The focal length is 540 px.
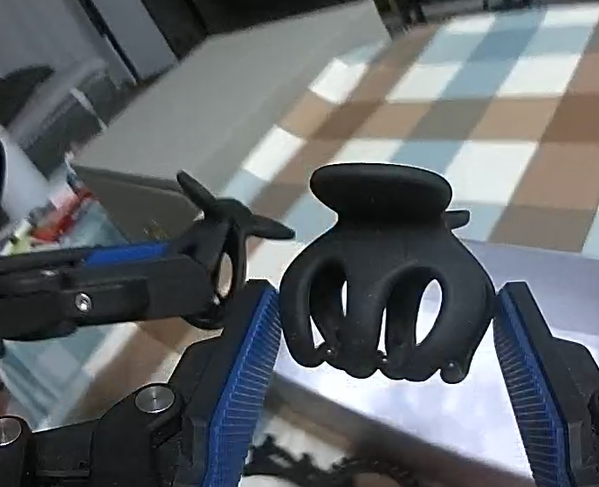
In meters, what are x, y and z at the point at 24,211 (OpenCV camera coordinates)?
(-0.669, -0.051, 1.186)

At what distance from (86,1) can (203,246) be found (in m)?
3.319

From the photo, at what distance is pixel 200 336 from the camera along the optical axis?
1.319 ft

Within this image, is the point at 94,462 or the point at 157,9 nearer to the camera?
the point at 94,462

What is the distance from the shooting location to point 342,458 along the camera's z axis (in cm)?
26.7

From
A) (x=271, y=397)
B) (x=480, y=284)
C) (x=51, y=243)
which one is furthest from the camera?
(x=51, y=243)

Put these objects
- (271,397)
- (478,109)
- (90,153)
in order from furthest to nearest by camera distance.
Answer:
1. (90,153)
2. (478,109)
3. (271,397)

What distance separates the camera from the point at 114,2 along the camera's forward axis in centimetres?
280.6

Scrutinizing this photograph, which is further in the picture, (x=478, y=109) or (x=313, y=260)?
(x=478, y=109)

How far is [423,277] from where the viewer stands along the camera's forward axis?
4.68 inches

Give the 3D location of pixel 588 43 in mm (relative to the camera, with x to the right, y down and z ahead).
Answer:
(259, -176, 409)

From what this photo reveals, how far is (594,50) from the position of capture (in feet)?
1.305

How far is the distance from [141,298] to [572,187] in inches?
10.73

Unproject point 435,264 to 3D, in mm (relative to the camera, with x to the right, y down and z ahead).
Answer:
(30, 5, 116)

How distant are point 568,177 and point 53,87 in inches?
78.68

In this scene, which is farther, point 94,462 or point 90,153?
point 90,153

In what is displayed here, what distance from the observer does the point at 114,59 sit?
3.137 meters

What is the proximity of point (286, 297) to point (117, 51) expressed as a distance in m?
3.423

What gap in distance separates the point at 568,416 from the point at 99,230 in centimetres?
93.9

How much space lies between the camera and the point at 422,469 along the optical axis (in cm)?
22.5

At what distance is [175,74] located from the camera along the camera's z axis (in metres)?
0.874

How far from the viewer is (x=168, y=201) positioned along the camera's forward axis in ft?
1.883

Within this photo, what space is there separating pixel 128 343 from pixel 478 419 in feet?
1.006
